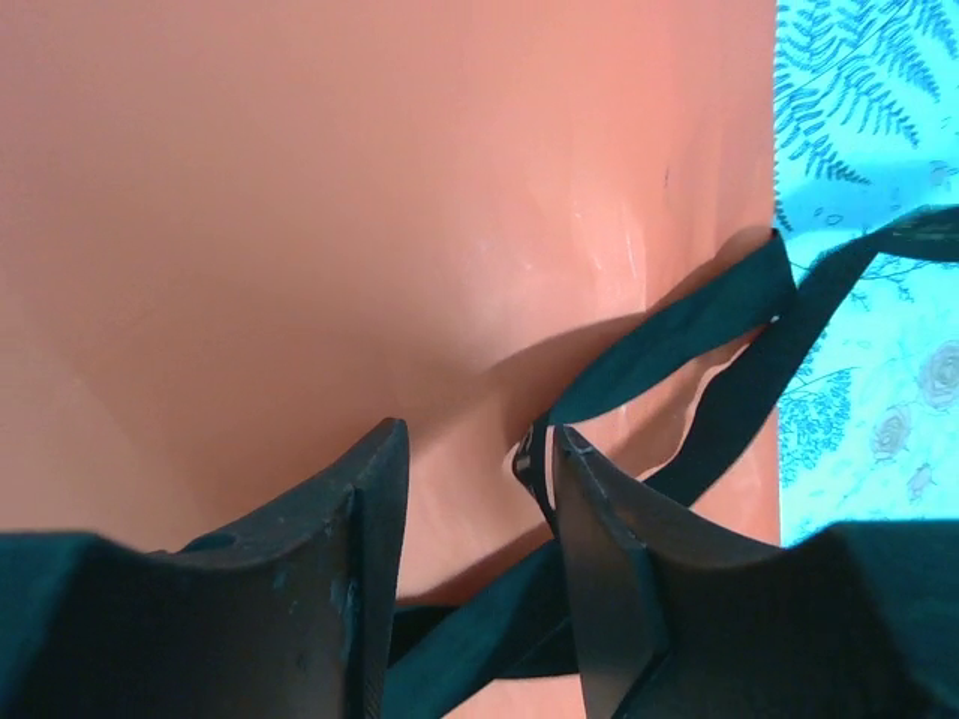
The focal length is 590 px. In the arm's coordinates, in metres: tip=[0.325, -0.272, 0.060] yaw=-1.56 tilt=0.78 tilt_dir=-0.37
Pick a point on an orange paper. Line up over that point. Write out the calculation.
Orange paper: pixel (300, 223)
Going straight down, the gripper lands at: (440, 403)
Error right in the image: about -0.039 m
Error up in the image: about 0.054 m
Image right, in the arm's axes = (cos(yaw), sin(yaw)) = (cos(-1.56), sin(-1.56)) = (0.011, -1.000)
Image up, in the arm's axes = (-sin(yaw), cos(yaw)) = (1.000, 0.011)
Move = error right * image right + error up * image up = -0.039 * (0.011, -1.000) + 0.054 * (1.000, 0.011) = (0.054, 0.040) m
New position = tip + move = (0.325, -0.272) + (0.054, 0.040) = (0.379, -0.232) m
Length of the move = sqrt(0.054^2 + 0.040^2) = 0.067 m
Lined up already (within 0.02 m)? 0.067 >= 0.02, so no
